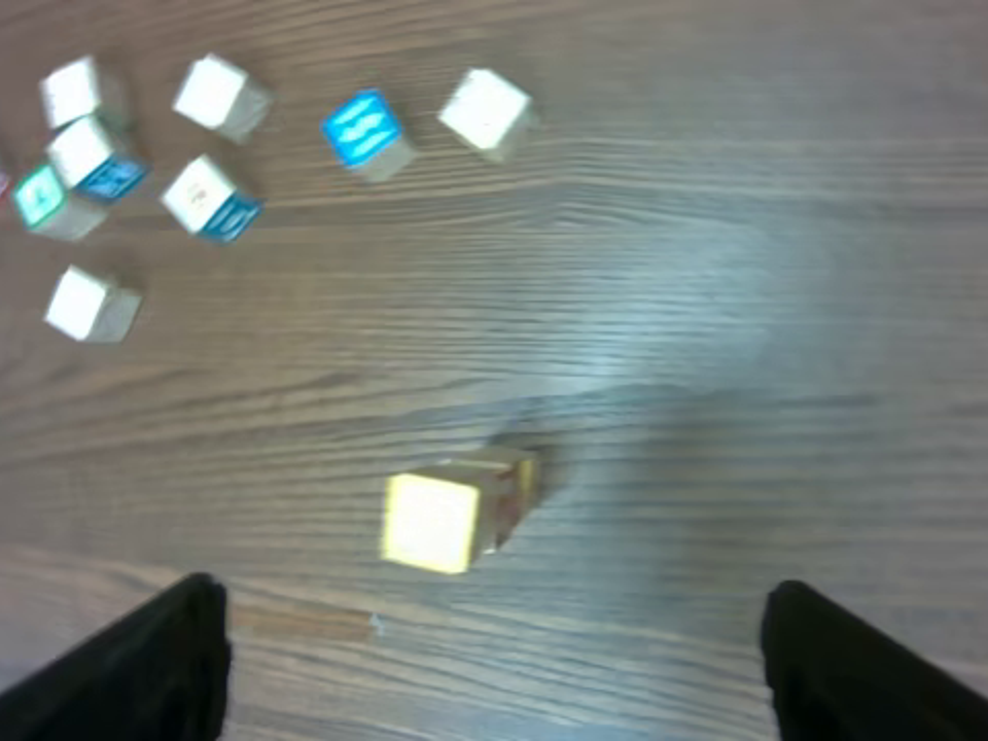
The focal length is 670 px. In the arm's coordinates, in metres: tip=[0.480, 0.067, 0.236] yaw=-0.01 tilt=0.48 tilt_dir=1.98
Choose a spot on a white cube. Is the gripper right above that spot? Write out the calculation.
White cube: pixel (93, 307)
Where the gripper would land: (615, 443)
Offset right in the image ≈ -0.289 m
Offset up in the image ≈ 0.070 m
Image right, in the arm's axes = (cos(yaw), sin(yaw)) = (cos(-0.01), sin(-0.01)) = (1.000, -0.010)
Image up, in the arm's axes = (-sin(yaw), cos(yaw)) = (0.010, 1.000)
Move = offset right * image right + offset up * image up = -0.289 * (1.000, -0.010) + 0.070 * (0.010, 1.000) = (-0.288, 0.073) m
New position = tip + move = (0.480, 0.067) + (-0.288, 0.073) = (0.192, 0.140) m
Distance to move = sqrt((-0.288)^2 + 0.073^2) = 0.297 m
Lined up (within 0.02 m)? 0.297 >= 0.02, so no
